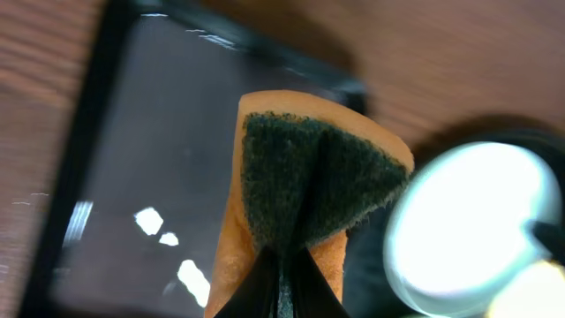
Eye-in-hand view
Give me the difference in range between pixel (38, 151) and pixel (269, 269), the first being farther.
133 mm, approximately.
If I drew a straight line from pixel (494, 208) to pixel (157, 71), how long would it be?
Roughly 347 mm in a straight line.
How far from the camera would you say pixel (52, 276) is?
226 mm from the camera.
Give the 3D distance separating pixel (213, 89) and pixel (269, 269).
Estimated: 176 mm.
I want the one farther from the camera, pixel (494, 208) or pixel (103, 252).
Pixel (494, 208) lies farther out.
